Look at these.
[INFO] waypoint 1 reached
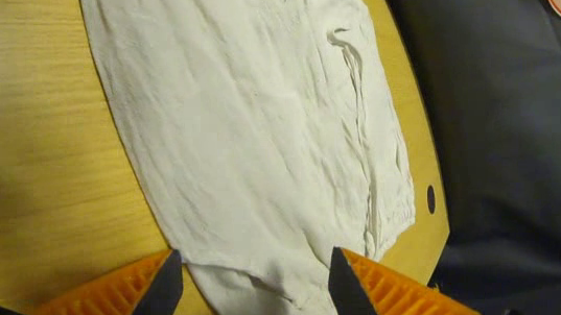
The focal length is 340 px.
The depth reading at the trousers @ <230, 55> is 7.5 in.
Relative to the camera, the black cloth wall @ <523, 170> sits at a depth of 21.6 in.
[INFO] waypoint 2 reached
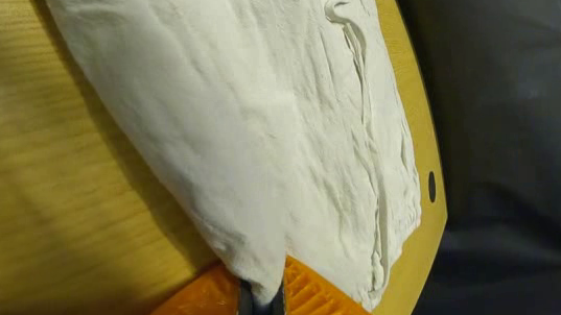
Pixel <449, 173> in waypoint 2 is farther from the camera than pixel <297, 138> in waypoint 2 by 18.7 in.
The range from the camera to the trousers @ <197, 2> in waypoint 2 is 4.9 in.
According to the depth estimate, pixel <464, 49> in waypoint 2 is 21.0 in from the camera.
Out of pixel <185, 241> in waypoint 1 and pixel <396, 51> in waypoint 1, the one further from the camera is pixel <396, 51> in waypoint 1.
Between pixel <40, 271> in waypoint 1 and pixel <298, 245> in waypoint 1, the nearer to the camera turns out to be pixel <40, 271> in waypoint 1.
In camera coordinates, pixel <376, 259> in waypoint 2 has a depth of 9.2 in.
